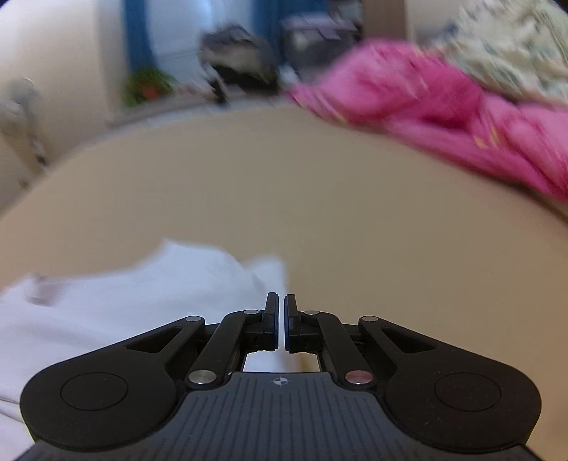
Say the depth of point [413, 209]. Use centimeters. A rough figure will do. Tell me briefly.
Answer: Point [413, 209] appears at a camera distance of 39 cm.
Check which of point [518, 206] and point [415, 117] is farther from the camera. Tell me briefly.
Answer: Of point [518, 206] and point [415, 117], the more distant from the viewpoint is point [415, 117].
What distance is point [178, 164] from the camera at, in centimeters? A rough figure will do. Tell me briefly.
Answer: The camera sees point [178, 164] at a depth of 59 cm.
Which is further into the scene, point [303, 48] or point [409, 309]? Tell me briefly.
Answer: Comparing how far point [303, 48] and point [409, 309] are from the camera, the farther is point [303, 48].
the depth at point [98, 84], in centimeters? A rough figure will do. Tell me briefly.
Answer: Point [98, 84] sits 134 cm from the camera.
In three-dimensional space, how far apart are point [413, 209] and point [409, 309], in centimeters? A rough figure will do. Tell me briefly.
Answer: A straight line from point [413, 209] to point [409, 309] would be 21 cm long.
